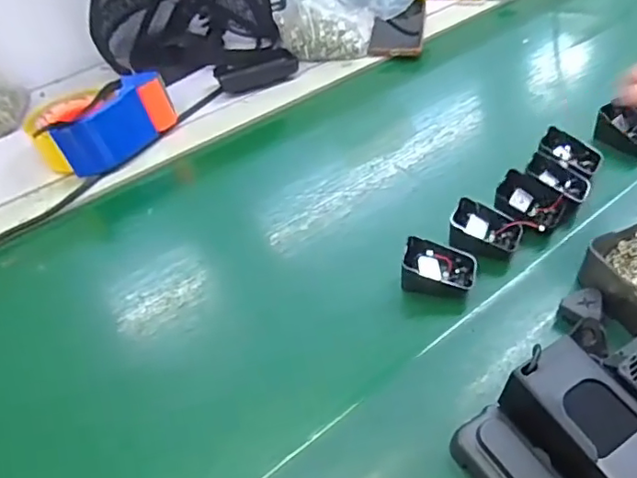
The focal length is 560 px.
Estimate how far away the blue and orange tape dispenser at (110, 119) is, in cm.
66.0
